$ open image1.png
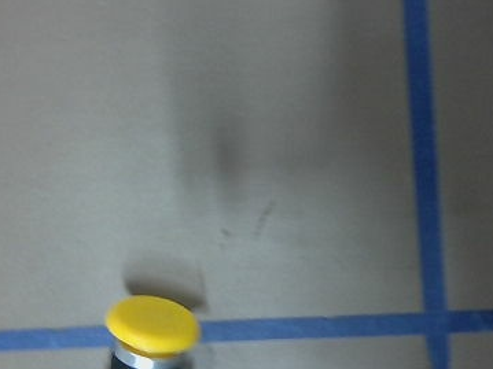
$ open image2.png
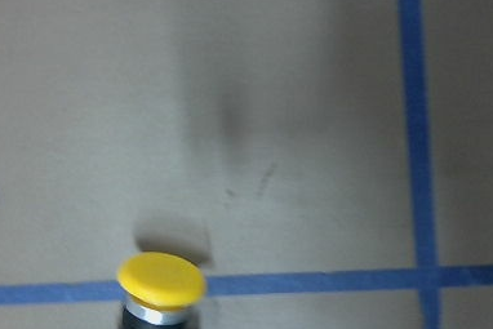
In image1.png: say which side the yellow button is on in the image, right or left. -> Left.
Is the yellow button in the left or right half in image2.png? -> Left.
